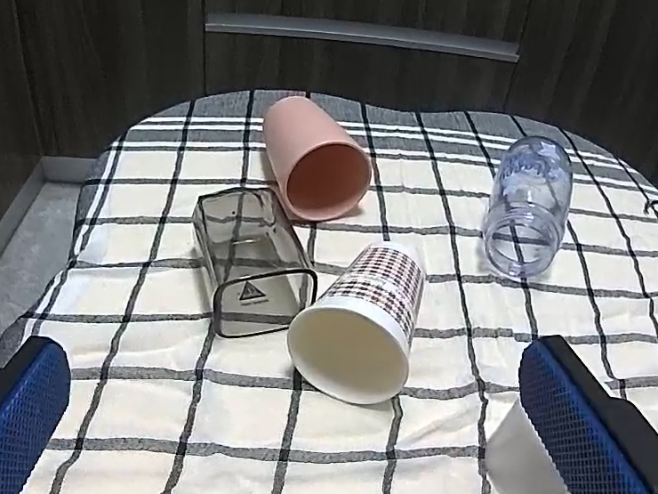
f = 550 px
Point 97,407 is 0 millimetres above the table.
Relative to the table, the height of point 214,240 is 52 millimetres.
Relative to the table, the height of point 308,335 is 39 millimetres.
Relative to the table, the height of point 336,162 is 36 millimetres.
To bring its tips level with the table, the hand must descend 187 millimetres.
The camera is 293 millimetres above the table.
